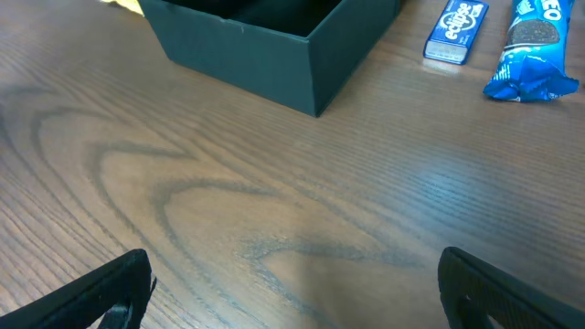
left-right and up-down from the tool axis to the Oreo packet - Right 182 mm / up 37 mm.
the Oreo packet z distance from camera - 222 mm.
